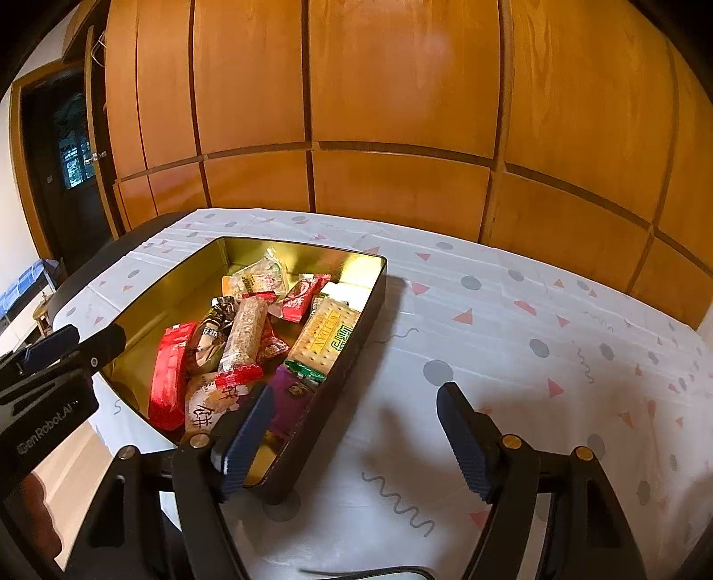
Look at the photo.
Prompt: Which is more close to camera, point (x=481, y=474) or point (x=150, y=415)?
Response: point (x=481, y=474)

Prompt: Which is more close to camera, point (x=514, y=223) or point (x=559, y=468)?
Response: point (x=559, y=468)

Prompt: Which is more close to camera, point (x=357, y=530) or point (x=270, y=97)?
Response: point (x=357, y=530)

Prompt: Along the viewing direction, how far away is point (x=481, y=449)?
Response: approx. 6.8 cm

